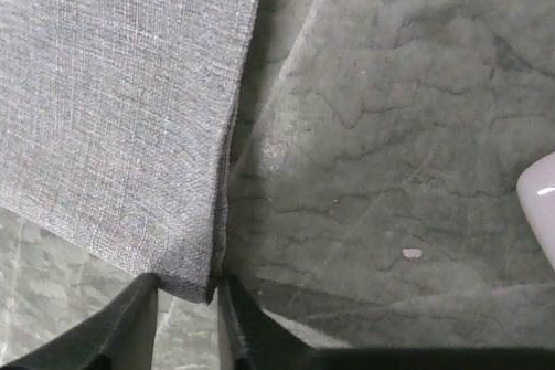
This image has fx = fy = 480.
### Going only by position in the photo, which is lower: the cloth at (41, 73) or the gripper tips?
In the photo, the gripper tips appear lower than the cloth at (41, 73).

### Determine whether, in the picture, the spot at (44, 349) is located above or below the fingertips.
In the picture, the spot at (44, 349) is below the fingertips.

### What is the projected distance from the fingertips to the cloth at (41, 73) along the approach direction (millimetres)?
Estimated 51 mm.

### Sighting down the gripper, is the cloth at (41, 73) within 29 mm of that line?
no

